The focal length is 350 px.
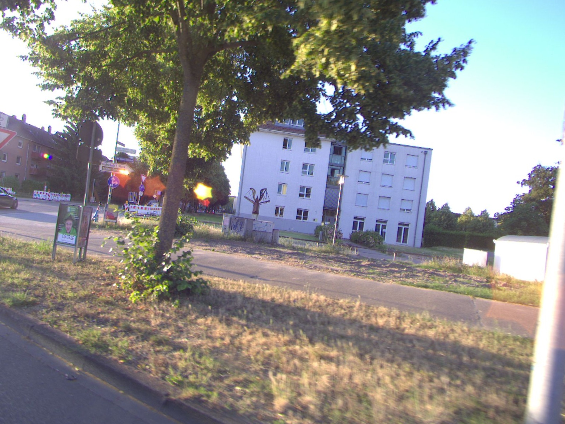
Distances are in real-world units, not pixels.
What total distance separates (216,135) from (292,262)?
234 inches

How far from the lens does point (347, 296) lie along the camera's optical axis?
25.3ft

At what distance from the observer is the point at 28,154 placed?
2284 inches

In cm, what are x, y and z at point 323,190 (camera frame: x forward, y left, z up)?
(4335, -499, 253)

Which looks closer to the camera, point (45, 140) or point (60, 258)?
point (60, 258)

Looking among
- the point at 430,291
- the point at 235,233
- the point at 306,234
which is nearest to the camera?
the point at 430,291

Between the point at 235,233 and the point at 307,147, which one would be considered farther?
the point at 235,233

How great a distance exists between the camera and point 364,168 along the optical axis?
4398cm

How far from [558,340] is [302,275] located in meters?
5.77

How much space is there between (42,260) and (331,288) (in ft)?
22.1

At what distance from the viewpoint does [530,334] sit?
6.02 m

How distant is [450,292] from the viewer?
394 inches

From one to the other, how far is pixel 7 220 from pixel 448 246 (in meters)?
45.0

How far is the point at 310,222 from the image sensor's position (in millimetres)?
43149

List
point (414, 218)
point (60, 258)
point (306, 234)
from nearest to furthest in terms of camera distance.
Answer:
point (60, 258)
point (306, 234)
point (414, 218)

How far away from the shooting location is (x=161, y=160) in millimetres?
16954

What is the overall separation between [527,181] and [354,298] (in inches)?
2933

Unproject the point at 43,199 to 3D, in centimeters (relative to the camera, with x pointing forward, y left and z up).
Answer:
(4537, 3224, 169)

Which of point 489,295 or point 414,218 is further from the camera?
point 414,218

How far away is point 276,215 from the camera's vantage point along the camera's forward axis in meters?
42.8

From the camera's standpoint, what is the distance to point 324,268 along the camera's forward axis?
39.7 feet

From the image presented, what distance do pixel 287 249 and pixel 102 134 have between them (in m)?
11.5

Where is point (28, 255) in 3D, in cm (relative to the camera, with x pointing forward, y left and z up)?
(787, 599, -100)
